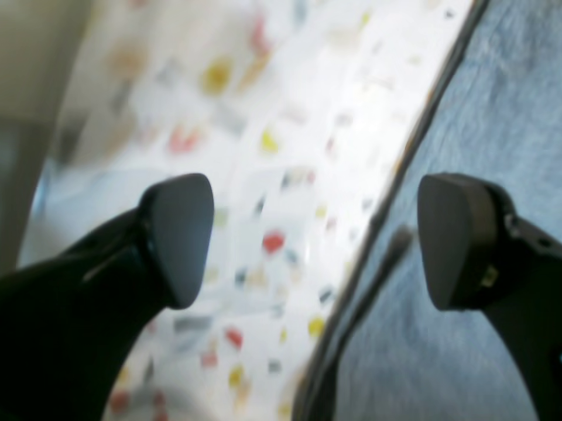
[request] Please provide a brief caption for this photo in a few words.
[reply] Gripper above grey fabric on speckled surface
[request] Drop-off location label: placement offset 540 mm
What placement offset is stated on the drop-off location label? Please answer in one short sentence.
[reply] The stated placement offset is 540 mm.
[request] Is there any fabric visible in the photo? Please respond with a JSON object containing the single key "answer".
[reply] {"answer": "yes"}
[request] Which of the point at (x=54, y=166) and the t-shirt at (x=555, y=117) is at the front, depth-wise?
[reply] point at (x=54, y=166)
[request] The point at (x=476, y=237) and the point at (x=410, y=20): how much farther off is the second one, in cm? Digits only.
[reply] 9.3
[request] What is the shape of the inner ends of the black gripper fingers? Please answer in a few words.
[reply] Rounded and blunt
